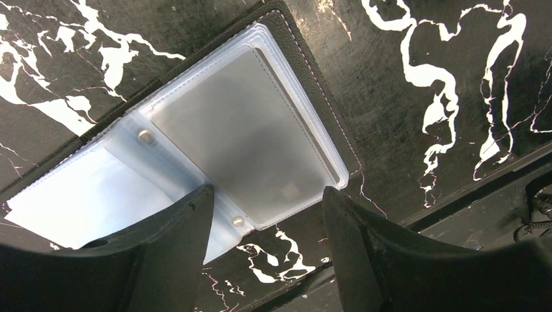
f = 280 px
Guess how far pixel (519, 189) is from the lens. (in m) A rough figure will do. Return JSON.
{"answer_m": 0.22}
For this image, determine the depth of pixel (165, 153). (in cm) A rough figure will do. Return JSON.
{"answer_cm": 13}
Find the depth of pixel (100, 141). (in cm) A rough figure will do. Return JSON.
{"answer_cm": 12}
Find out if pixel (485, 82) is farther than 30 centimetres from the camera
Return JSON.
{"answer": false}
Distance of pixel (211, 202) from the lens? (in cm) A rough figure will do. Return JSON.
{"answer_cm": 15}
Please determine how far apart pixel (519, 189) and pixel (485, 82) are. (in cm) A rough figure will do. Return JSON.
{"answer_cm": 13}
